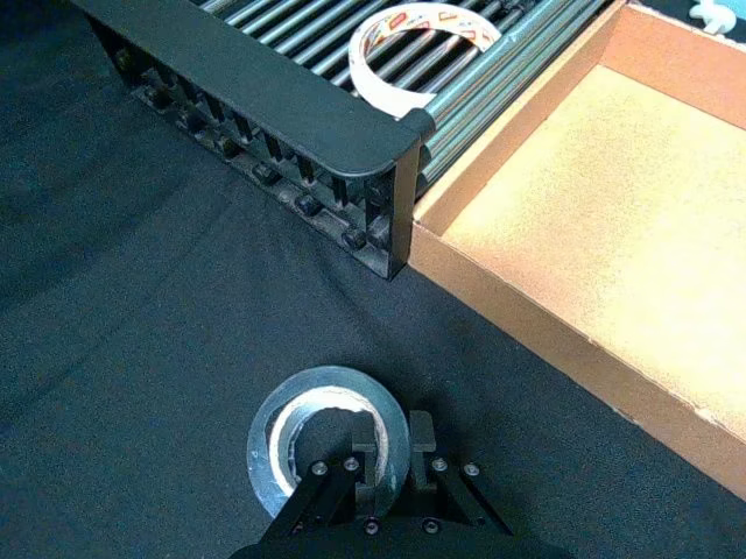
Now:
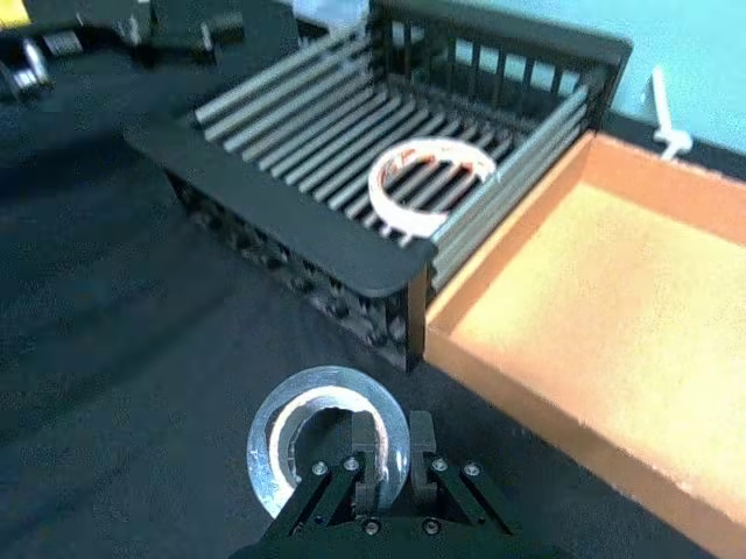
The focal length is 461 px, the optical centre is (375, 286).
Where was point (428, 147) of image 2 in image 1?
[423, 12]
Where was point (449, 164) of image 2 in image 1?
[447, 36]
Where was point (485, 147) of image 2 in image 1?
[490, 18]
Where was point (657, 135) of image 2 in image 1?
[695, 11]
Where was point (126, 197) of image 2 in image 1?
[50, 65]
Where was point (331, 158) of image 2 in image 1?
[304, 24]
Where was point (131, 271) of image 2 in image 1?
[59, 156]
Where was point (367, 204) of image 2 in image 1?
[347, 80]
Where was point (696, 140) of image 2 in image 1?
[739, 18]
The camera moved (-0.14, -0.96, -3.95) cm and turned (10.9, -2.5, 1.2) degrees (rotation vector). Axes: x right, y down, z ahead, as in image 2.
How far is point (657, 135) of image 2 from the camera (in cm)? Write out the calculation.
Same point in image 1: (695, 11)
Lens distortion: small
Without the rotation = (695, 11) rotated by (-10.9, 2.5, -1.2) degrees = (690, 107)
Parallax in x = 690 - 657 = 33 px
Pixels from centre = 690 - 375 = 315 px
Depth = (focal length * move right - pixels from centre * move ahead) / parallax = (461 * (-0.14) - 315 * (-3.95)) / 33 = (-64.54 - (-1244.25)) / 33 = 1179.71 / 33 = 35.7 cm
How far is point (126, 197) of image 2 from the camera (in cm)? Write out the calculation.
Same point in image 1: (50, 65)
Lens distortion: small
Without the rotation = (50, 65) rotated by (-10.9, 2.5, -1.2) degrees = (96, 175)
Parallax in x = 96 - 126 = -30 px
Pixels from centre = 96 - 375 = -279 px
Depth = (focal length * move right - pixels from centre * move ahead) / parallax = (461 * (-0.14) - (-279) * (-3.95)) / (-30) = (-64.54 - 1102.05) / (-30) = -1166.59 / (-30) = 38.9 cm
